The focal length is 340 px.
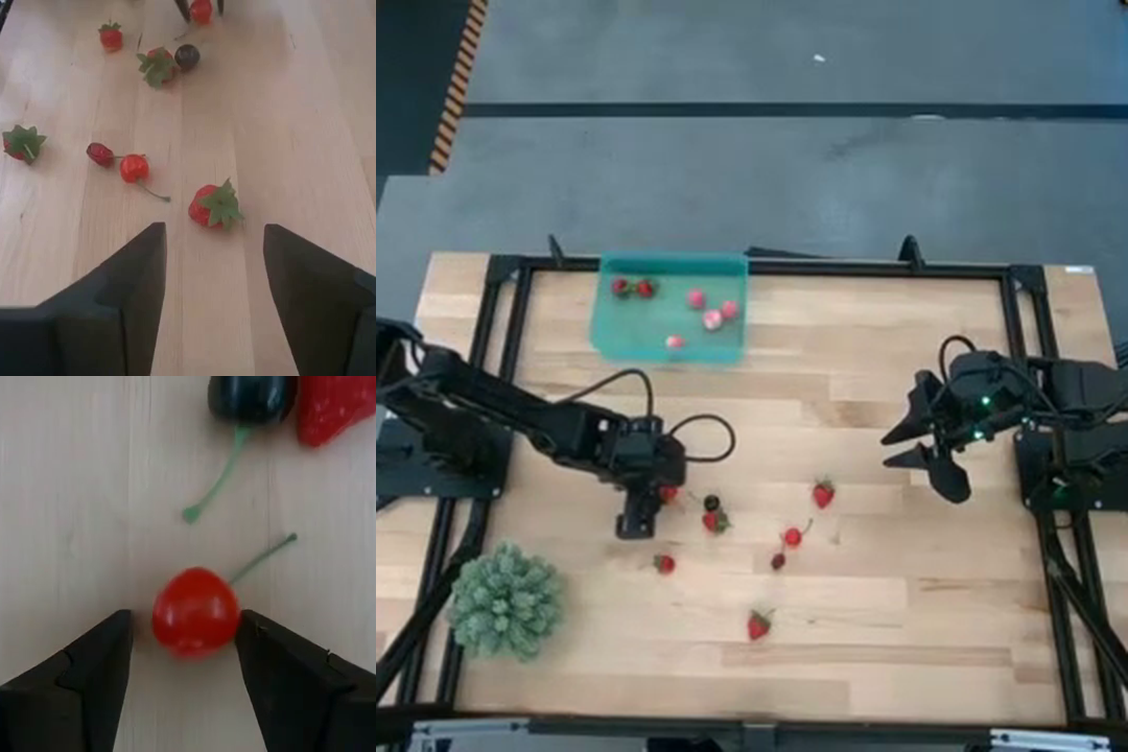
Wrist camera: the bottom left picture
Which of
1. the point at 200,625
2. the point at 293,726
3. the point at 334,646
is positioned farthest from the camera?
the point at 334,646

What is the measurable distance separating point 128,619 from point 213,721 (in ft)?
0.149

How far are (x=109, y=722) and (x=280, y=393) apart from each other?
98mm

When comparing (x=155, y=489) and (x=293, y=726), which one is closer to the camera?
(x=293, y=726)

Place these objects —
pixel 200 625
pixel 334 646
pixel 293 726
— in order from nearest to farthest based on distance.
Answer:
pixel 293 726, pixel 200 625, pixel 334 646

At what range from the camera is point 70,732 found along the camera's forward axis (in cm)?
4.9

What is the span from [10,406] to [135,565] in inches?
2.67

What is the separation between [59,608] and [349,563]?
0.097m

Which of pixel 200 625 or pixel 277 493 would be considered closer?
pixel 200 625

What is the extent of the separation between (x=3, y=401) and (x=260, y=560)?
0.101 meters

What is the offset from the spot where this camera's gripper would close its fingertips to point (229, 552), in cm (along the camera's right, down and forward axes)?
(1.4, -2.4, 0.4)

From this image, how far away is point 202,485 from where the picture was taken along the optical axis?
114 millimetres

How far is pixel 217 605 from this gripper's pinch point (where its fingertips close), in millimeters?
18

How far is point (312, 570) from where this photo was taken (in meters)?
0.116

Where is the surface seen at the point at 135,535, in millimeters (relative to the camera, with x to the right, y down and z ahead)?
(-18, -9, 110)

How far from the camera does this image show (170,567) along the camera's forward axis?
111 mm

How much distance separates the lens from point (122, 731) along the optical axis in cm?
10.6

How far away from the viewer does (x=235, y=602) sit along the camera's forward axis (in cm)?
10.1

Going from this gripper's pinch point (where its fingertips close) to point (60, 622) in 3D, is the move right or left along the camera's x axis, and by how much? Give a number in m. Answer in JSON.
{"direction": "left", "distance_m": 0.041}

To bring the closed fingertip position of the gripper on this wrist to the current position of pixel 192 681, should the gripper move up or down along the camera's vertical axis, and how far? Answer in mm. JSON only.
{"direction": "down", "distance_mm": 18}

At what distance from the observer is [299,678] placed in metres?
0.072

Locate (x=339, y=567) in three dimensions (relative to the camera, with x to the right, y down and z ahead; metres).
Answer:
(0.050, 0.001, 0.117)

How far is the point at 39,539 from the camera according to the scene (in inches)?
4.19

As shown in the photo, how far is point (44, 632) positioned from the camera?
0.105 m

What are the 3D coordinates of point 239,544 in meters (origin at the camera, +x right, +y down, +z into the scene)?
(0.017, -0.006, 0.114)

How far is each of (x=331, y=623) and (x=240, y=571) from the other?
1.36 inches
